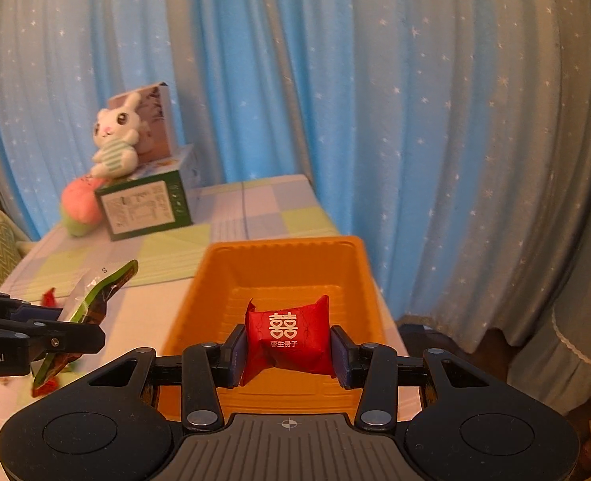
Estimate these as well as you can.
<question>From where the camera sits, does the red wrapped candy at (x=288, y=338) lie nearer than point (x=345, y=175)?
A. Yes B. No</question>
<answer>A</answer>
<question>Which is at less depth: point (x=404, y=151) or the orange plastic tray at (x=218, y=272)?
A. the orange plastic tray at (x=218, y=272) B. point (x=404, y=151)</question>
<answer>A</answer>
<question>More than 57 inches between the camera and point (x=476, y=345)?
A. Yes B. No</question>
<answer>B</answer>
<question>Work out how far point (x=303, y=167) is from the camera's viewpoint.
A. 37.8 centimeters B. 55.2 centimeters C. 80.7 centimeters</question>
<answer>C</answer>
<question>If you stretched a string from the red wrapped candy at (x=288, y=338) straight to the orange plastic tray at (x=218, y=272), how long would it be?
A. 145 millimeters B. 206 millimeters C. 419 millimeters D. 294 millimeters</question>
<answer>D</answer>
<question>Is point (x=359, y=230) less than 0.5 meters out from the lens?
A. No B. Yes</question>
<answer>A</answer>
